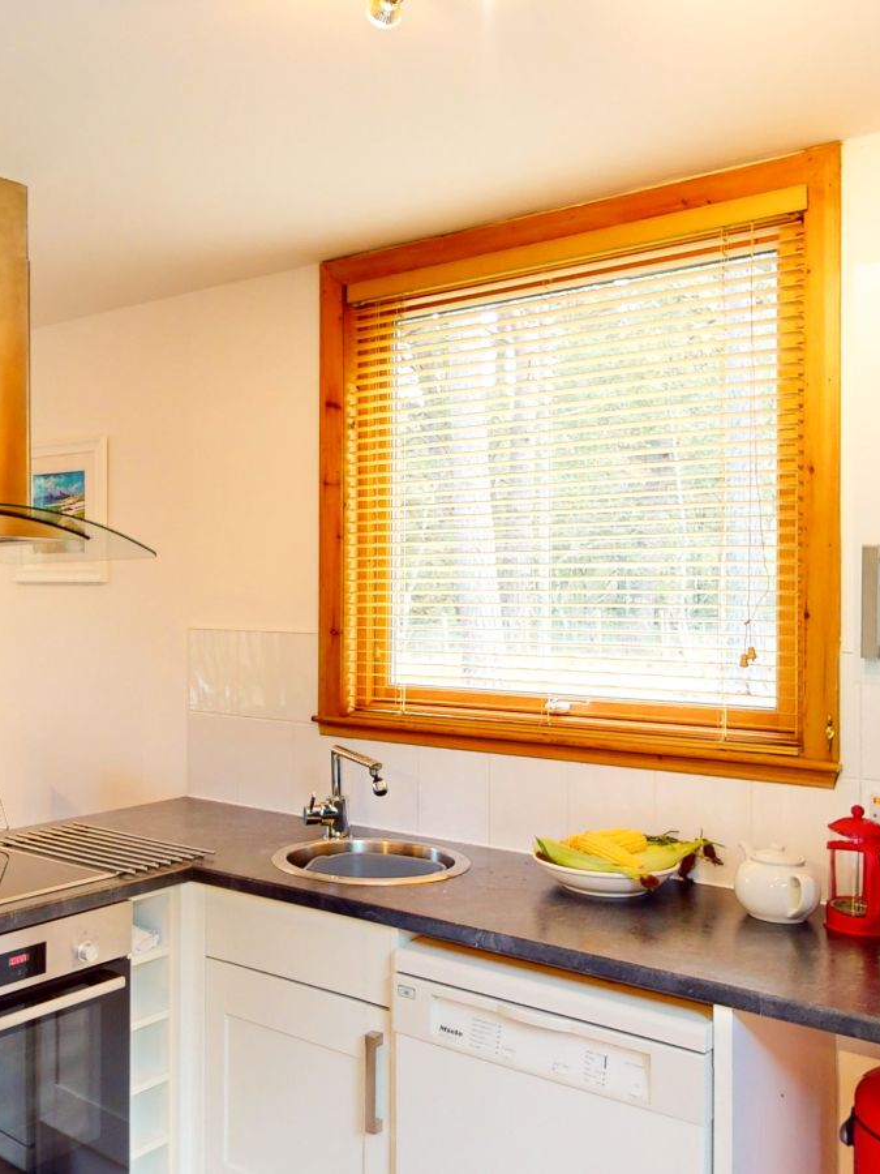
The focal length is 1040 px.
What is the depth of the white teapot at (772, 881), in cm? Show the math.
Edges: (733, 885), (820, 886)
Real span ≈ 15.9 cm
Span in the image = √((820 − 733)² + (886 − 885)²) = 87 px
Distance = focal length × real span ÷ span in the image = 1040 × 15.9 ÷ 87 = 190.1 cm
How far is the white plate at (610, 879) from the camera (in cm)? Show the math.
Edges: (531, 857), (678, 871)
Real span ≈ 28.9 cm
Span in the image = √((678 − 531)² + (871 − 857)²) = 148 px
Distance = focal length × real span ÷ span in the image = 1040 × 28.9 ÷ 148 = 203.1 cm
